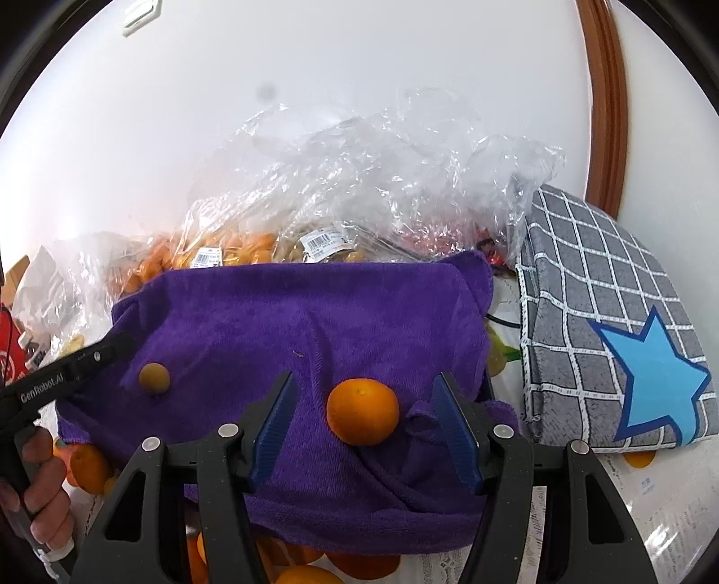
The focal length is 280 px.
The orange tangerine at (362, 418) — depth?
Around 5.3 in

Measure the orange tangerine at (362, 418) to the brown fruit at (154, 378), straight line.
Around 6.5 in

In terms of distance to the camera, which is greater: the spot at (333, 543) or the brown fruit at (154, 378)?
The brown fruit at (154, 378)

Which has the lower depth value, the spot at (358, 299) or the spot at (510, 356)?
The spot at (510, 356)

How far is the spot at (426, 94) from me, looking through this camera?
Around 7.1 in

